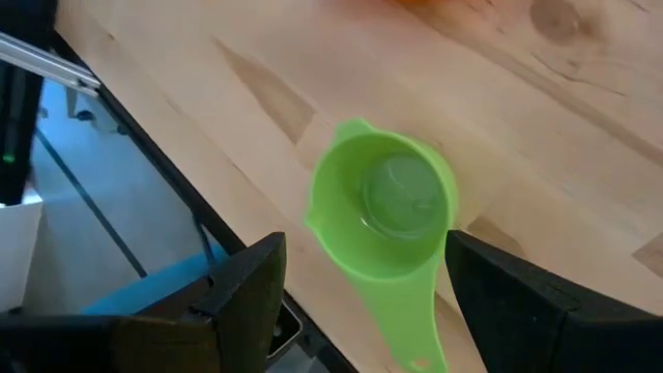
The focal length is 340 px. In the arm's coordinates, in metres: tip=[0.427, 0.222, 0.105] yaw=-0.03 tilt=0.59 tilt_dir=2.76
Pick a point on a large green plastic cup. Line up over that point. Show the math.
Large green plastic cup: pixel (383, 198)
Going straight down, the gripper lands at: (452, 194)
Offset right in the picture ≈ -0.043 m
Offset up in the picture ≈ -0.007 m
Picture right, in the arm's axes = (cos(yaw), sin(yaw)) = (cos(-0.03), sin(-0.03)) = (1.000, -0.030)
Picture up, in the arm's axes = (-sin(yaw), cos(yaw)) = (0.030, 1.000)
Move = offset right × picture right + offset up × picture up = -0.043 × (1.000, -0.030) + (-0.007) × (0.030, 1.000) = (-0.043, -0.006) m
Goal = tip + move = (0.427, 0.222) + (-0.043, -0.006) = (0.384, 0.216) m
Length of the move = √((-0.043)² + (-0.006)²) = 0.043 m
Lined up before the move (within 0.02 m)? 0.043 ≥ 0.02, so no
